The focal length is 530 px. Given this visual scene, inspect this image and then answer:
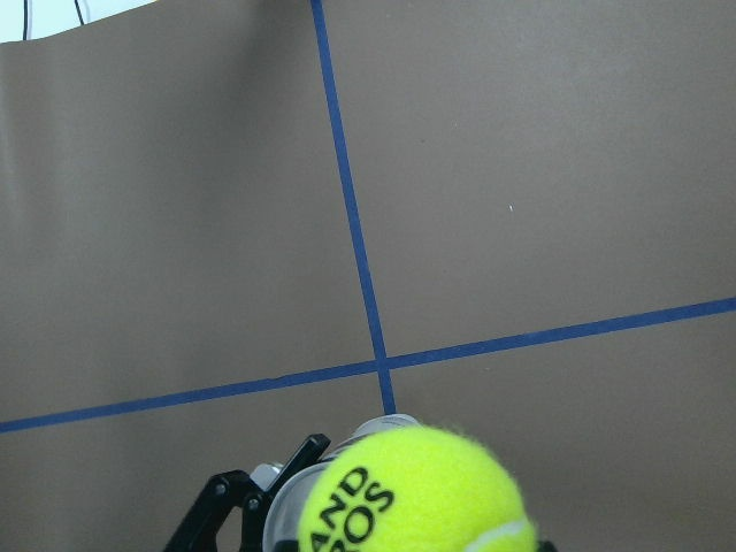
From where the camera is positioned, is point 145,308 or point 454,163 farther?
point 145,308

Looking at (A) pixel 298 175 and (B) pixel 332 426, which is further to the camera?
(A) pixel 298 175

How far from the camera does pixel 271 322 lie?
47.1 centimetres

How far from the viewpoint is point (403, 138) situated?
1.535ft

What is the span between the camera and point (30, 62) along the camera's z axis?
55.8 cm

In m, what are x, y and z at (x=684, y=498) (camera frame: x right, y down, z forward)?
(0.235, 0.167, 0.391)

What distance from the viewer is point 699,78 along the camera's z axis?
1.394 feet

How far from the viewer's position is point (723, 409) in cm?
39.3

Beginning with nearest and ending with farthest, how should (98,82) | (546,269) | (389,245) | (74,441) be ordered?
(546,269)
(389,245)
(74,441)
(98,82)

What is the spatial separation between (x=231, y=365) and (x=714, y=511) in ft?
1.302

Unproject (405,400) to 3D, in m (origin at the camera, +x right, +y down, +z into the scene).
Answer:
(0.031, 0.105, 0.440)

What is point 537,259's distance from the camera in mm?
433

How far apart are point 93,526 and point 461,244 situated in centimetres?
41.7

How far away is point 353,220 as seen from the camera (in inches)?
18.42

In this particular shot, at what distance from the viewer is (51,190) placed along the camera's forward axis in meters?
0.534

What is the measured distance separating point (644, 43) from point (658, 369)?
26.6 centimetres

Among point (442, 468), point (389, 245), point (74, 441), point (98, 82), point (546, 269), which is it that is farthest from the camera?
point (98, 82)

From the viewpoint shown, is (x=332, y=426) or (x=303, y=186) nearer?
(x=332, y=426)

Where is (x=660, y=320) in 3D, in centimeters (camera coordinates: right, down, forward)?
(22.6, 3.6, 40.9)

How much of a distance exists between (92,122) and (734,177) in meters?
0.581

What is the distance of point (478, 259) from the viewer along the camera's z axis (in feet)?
1.452

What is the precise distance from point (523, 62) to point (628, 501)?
1.192 feet

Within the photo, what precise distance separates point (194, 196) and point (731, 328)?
464 millimetres
